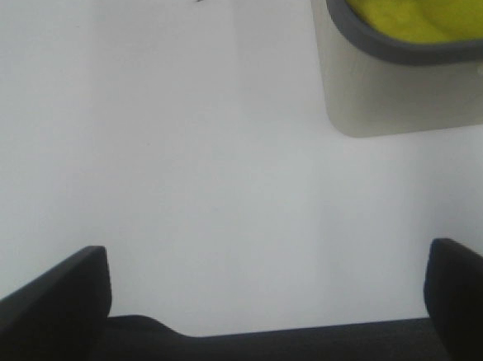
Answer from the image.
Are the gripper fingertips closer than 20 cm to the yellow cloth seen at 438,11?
No
